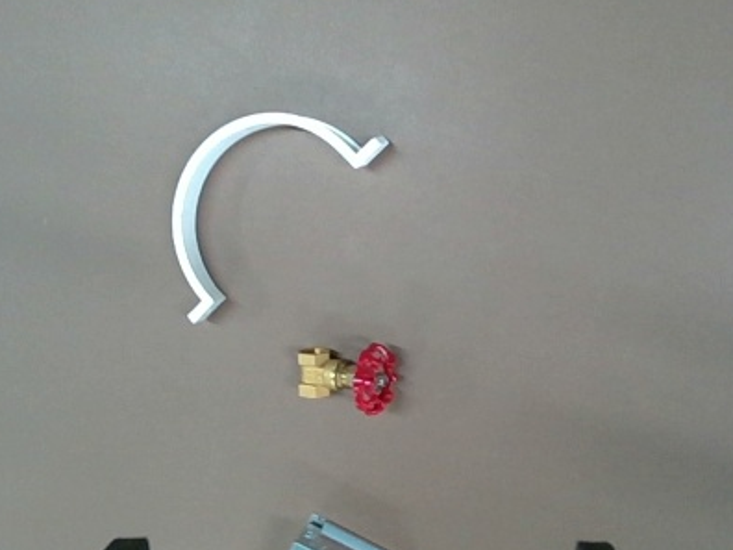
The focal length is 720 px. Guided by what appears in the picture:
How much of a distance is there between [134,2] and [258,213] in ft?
0.603

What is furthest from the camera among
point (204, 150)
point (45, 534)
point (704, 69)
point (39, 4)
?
point (45, 534)

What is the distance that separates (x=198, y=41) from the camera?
55.2cm

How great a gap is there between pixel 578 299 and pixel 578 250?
0.035 meters

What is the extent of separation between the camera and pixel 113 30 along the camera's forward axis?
566mm

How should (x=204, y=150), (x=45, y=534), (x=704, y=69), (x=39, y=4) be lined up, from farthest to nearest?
(x=45, y=534) → (x=39, y=4) → (x=204, y=150) → (x=704, y=69)

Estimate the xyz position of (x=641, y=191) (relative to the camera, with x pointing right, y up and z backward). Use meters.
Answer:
(0.191, 0.058, -0.490)

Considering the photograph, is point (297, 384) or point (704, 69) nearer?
point (704, 69)

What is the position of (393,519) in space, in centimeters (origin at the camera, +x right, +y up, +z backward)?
(2.2, -19.4, -55.9)

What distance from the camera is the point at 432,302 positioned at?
1.748 ft

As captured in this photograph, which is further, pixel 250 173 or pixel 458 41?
pixel 250 173

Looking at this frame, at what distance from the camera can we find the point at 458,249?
524 millimetres

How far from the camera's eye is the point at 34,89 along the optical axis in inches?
23.14

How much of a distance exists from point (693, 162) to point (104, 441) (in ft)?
1.676

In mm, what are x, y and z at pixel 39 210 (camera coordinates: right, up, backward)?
(-264, 52, -599)

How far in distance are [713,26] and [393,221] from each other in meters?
0.253

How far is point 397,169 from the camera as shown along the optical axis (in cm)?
52.8

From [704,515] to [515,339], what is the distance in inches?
7.47

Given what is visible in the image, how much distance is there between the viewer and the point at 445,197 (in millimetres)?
522

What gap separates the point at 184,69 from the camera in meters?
0.557

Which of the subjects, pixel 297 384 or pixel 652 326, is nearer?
pixel 652 326

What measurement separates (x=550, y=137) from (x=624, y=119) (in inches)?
2.01

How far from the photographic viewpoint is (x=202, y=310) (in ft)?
1.797
